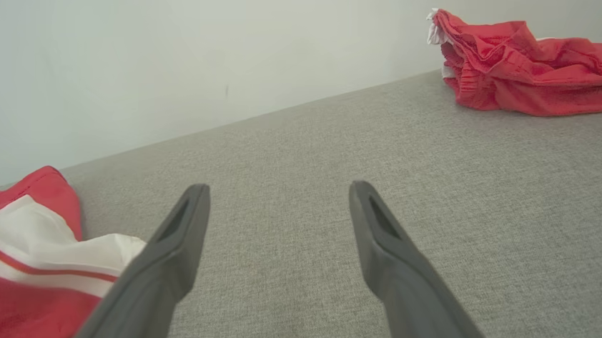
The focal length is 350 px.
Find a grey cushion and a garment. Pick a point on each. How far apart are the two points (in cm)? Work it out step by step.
Grey cushion: at (573, 215), depth ≈ 19.3 cm
Garment: at (547, 77), depth ≈ 25.5 cm
Difference across the image ≈ 10.2 cm
Depth difference = 25.5 - 19.3 = 6.2 cm
Distance = sqrt(difference across the image^2 + depth difference^2) = sqrt(10.2^2 + 6.2^2) = 11.9 cm
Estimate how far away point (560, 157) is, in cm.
23.2
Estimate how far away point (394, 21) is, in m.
0.541
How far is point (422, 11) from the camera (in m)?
0.532
